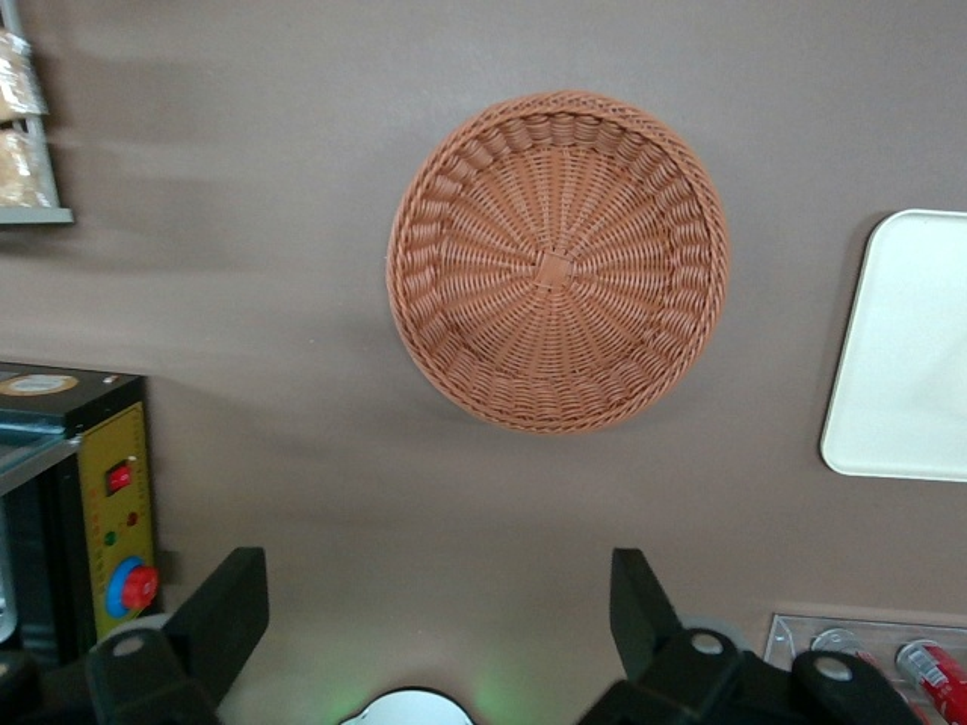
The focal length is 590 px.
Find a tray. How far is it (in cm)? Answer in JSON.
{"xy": [907, 348], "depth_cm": 57.2}
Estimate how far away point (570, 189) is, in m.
0.53
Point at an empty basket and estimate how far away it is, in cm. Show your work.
Position in the image: (438, 272)
Opposite edges: (387, 262), (729, 262)
Apparent size = 729 − 387 = 342 px
Real size ≈ 29.3 cm
Distance = focal length × real size ÷ apparent size = 590 × 29.3 ÷ 342 = 50.5 cm
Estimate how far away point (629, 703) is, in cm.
8.4
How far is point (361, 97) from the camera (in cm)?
51.9
